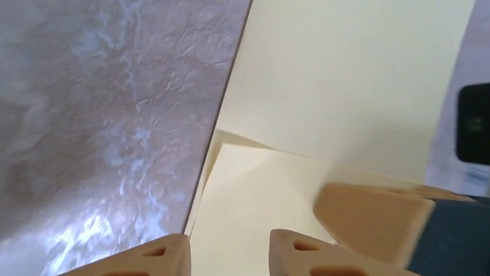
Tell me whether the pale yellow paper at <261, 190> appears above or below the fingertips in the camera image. above
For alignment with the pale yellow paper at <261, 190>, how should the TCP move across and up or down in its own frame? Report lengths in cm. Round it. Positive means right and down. 2, 3
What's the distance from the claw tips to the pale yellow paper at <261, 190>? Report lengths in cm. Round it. 7
